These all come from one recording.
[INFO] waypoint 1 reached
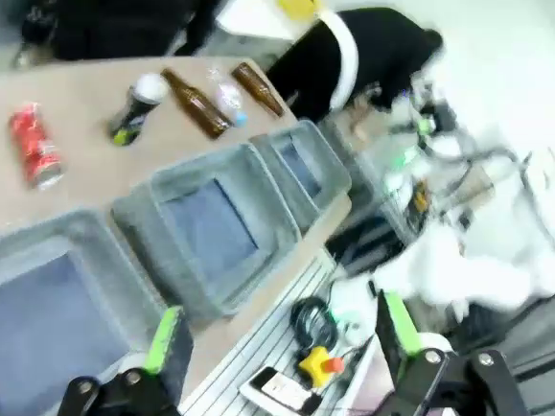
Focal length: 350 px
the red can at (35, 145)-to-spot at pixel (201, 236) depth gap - 203 mm.
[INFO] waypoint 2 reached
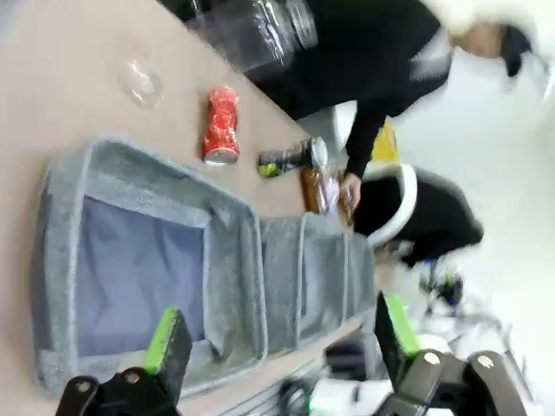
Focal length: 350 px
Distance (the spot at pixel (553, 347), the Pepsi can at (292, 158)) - 3371 mm.
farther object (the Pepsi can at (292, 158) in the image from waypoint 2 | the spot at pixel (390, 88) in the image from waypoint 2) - The spot at pixel (390, 88) in the image from waypoint 2.
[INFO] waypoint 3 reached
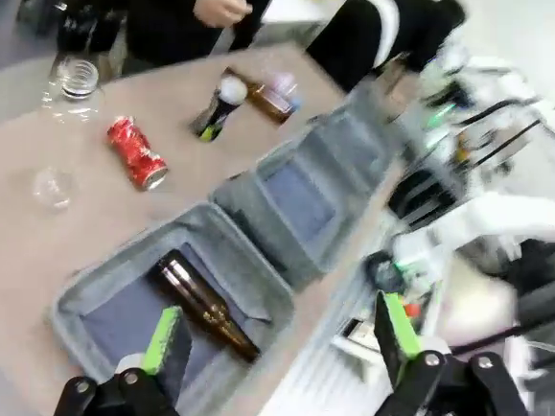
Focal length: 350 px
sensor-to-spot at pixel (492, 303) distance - 1214 mm.
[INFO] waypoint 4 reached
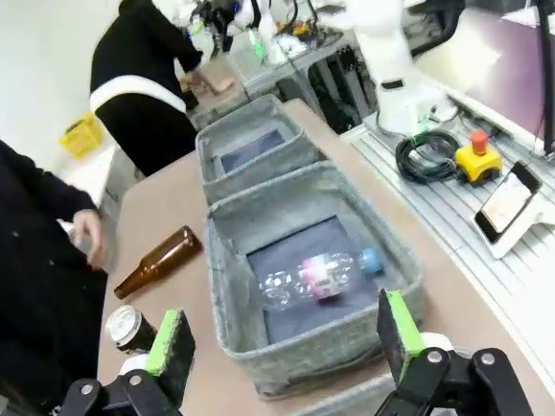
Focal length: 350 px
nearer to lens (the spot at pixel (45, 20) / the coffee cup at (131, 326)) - The coffee cup at (131, 326).
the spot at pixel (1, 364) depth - 483 mm.
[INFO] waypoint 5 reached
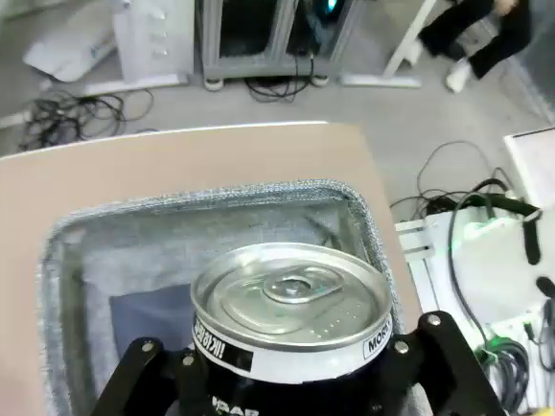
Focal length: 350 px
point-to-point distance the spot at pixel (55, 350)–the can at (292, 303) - 161 mm.
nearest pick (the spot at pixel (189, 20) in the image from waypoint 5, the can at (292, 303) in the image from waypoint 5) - The can at (292, 303) in the image from waypoint 5.
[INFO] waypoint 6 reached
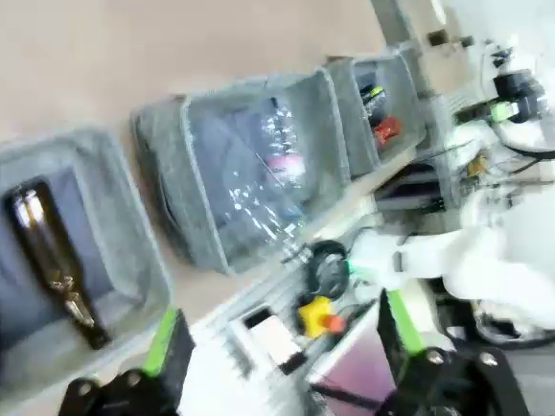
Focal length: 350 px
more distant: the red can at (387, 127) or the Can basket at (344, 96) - The red can.
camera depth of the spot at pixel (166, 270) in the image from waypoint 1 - 444 mm.
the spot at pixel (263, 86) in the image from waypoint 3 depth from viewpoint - 817 mm.
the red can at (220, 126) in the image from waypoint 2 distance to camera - 506 mm.
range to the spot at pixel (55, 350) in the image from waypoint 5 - 167 mm.
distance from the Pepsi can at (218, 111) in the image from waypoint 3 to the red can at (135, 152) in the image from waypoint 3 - 173 mm.
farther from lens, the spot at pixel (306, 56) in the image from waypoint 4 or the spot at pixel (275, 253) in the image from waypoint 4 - The spot at pixel (306, 56) in the image from waypoint 4.
